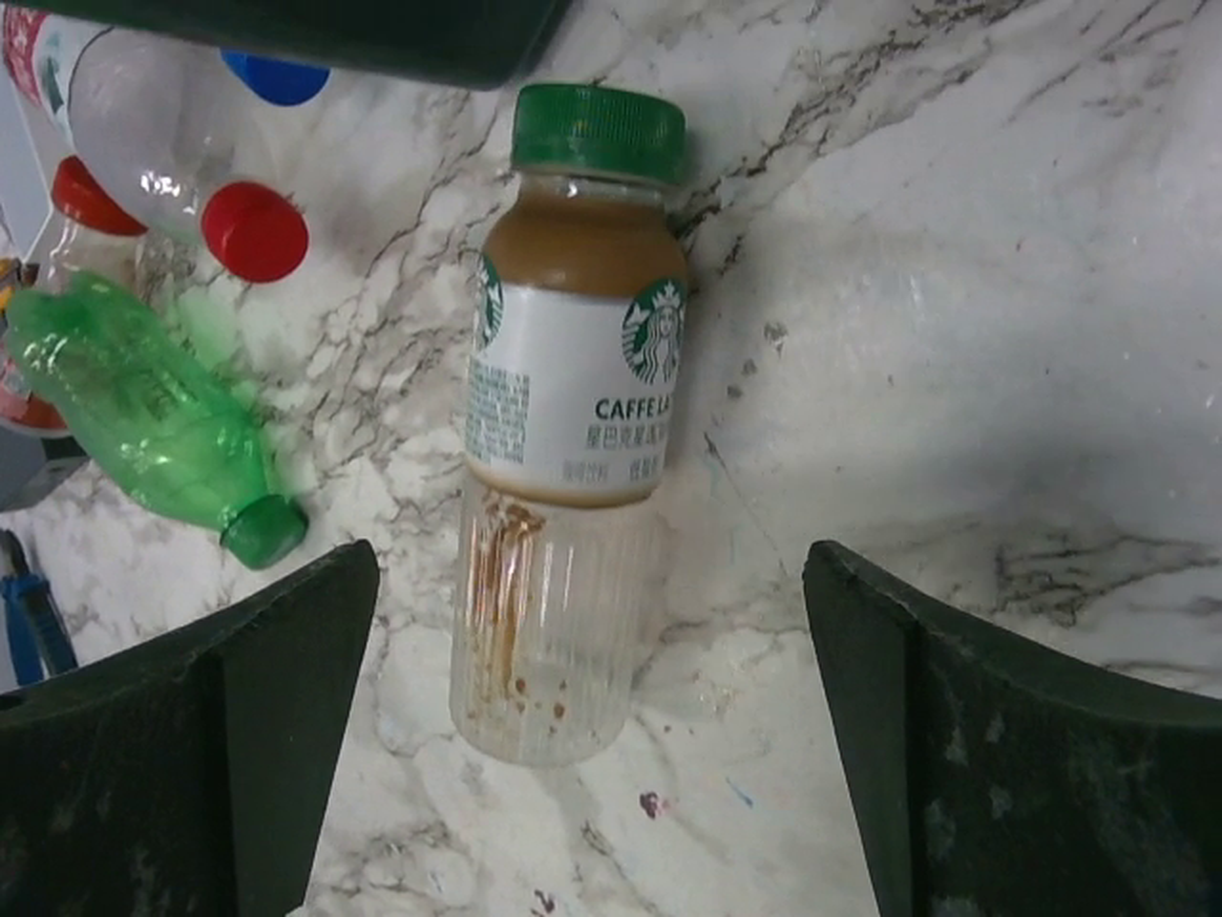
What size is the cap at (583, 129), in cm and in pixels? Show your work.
Actual size ~ 3.8 cm
Edges: (516, 122), (685, 141)
Size in pixels = sqrt((685 - 516)**2 + (141 - 122)**2) = 170 px
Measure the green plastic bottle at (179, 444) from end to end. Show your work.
Actual size ~ 15.9 cm
Edges: (31, 290), (285, 555)
Size in pixels = sqrt((285 - 31)**2 + (555 - 290)**2) = 367 px
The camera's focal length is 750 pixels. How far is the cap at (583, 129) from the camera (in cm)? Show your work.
Depth = focal length * actual size / size in pixels = 750 * 3.8 / 170 = 16.8 cm
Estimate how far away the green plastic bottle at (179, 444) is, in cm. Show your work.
Depth = focal length * actual size / size in pixels = 750 * 15.9 / 367 = 32.5 cm
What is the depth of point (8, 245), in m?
0.494
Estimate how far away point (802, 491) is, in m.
0.190
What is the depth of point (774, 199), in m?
0.181
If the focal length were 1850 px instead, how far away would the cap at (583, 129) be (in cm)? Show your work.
Depth = focal length * actual size / size in pixels = 1850 * 3.8 / 170 = 41.4 cm
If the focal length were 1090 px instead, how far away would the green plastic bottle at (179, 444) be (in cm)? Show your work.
Depth = focal length * actual size / size in pixels = 1090 * 15.9 / 367 = 47.2 cm
